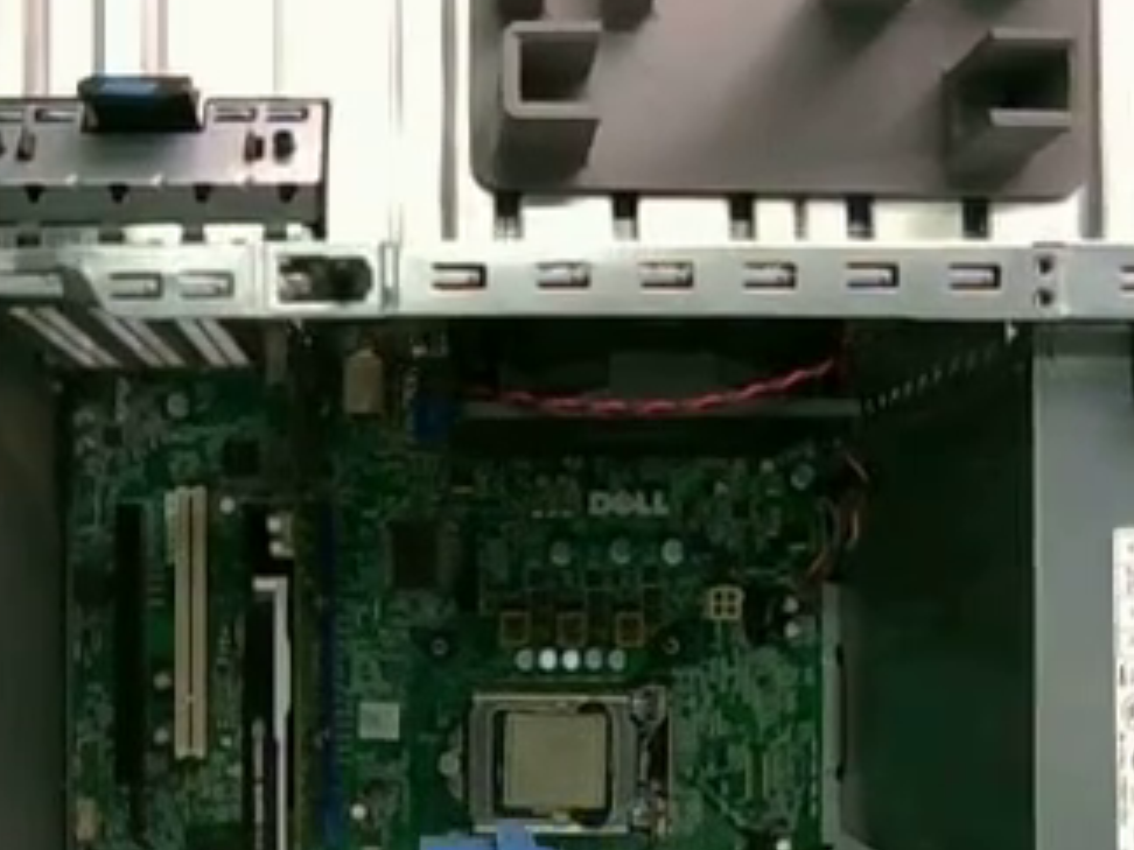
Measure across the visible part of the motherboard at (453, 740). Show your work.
Real size ≈ 24.3 cm
Edges: (73, 743), (822, 738)
Apparent size = √((822 - 73)² + (743 - 738)²) = 749 px
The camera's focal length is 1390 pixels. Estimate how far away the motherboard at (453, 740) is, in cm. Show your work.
Depth = focal length · real size / apparent size = 1390 · 24.3 / 749 = 45.1 cm
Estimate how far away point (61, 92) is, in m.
0.462
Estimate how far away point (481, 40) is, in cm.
46.1
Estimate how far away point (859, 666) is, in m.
0.439
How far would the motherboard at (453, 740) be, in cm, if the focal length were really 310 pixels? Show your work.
Depth = focal length · real size / apparent size = 310 · 24.3 / 749 = 10.1 cm
